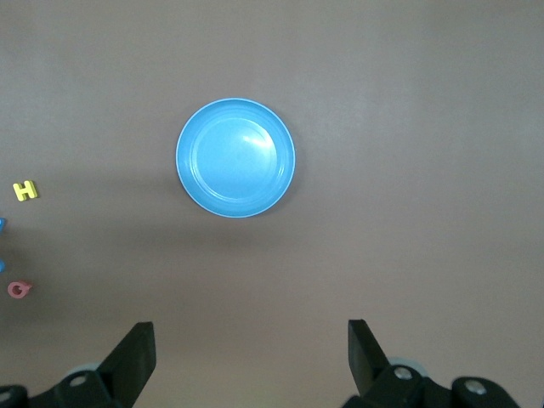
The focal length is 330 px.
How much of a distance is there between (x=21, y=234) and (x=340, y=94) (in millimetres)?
616

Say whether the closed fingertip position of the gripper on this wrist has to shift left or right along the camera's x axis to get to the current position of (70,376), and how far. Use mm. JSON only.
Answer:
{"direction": "left", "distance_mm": 54}

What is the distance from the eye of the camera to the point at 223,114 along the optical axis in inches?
21.54

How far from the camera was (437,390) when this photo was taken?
103 mm

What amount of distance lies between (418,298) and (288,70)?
18.53 inches

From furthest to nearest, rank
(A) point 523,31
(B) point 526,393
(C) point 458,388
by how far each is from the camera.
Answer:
(B) point 526,393 → (A) point 523,31 → (C) point 458,388

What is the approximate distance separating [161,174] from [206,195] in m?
0.088

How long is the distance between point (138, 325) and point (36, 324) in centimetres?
63.7

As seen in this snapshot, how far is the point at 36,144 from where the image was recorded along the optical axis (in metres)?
0.562

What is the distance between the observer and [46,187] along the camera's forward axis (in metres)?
0.574

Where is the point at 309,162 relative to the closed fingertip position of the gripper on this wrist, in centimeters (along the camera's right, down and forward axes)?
(7.3, -13.3, 40.5)

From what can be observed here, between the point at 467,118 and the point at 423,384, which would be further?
the point at 467,118

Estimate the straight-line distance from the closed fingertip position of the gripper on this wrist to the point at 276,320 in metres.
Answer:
0.477

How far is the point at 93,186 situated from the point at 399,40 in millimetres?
576

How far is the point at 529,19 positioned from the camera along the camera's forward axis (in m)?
0.530

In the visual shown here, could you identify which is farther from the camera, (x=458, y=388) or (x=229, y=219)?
(x=229, y=219)

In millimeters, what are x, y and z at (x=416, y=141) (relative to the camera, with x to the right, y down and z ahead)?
(244, -110, 563)

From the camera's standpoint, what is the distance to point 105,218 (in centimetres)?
58.3

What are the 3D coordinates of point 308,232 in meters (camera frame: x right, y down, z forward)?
(0.062, 0.048, 0.588)

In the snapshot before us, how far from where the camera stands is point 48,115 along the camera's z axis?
55.4cm

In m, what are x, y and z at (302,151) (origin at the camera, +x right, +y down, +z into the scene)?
(0.048, -0.092, 0.566)

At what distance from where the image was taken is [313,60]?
0.542 metres

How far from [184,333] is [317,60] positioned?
54.4 centimetres

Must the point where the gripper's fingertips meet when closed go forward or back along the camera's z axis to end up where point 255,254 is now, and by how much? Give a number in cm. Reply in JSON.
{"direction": "forward", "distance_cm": 43.0}

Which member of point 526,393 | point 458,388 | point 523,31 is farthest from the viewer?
point 526,393

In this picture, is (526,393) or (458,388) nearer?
(458,388)

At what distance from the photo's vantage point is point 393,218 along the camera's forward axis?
584mm
